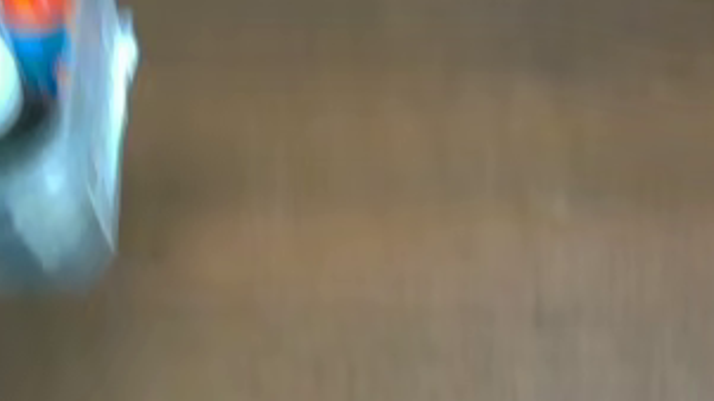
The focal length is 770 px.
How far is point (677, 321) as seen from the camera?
294 mm

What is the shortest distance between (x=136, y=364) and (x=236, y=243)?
0.058 m

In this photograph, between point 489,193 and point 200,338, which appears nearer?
point 200,338

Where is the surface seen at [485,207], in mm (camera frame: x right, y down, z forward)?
(47, 3, 306)

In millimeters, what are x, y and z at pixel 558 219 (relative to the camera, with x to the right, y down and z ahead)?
(74, 7, 307)

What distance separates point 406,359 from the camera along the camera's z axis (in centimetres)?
27.8

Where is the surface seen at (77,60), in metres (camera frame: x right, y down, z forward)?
(-0.078, -0.039, 0.206)

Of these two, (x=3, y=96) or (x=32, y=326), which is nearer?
(x=3, y=96)

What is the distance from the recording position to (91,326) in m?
0.269

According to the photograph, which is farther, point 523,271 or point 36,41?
point 523,271

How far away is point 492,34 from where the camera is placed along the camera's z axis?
34.0 cm

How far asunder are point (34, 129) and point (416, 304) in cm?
14.9

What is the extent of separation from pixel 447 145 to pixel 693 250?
0.097 m

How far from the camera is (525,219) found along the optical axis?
30.5 centimetres

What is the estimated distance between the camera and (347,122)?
1.036ft

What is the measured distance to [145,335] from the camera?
27.1 centimetres

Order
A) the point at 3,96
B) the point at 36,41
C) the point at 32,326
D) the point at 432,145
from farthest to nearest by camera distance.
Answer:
the point at 432,145 → the point at 32,326 → the point at 36,41 → the point at 3,96

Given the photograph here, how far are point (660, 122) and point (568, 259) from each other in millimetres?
73

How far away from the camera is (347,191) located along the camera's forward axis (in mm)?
303

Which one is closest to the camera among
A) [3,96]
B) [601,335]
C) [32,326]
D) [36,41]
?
[3,96]

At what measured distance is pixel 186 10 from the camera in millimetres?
333

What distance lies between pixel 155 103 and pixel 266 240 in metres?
0.077

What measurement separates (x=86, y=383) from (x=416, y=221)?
5.35 inches
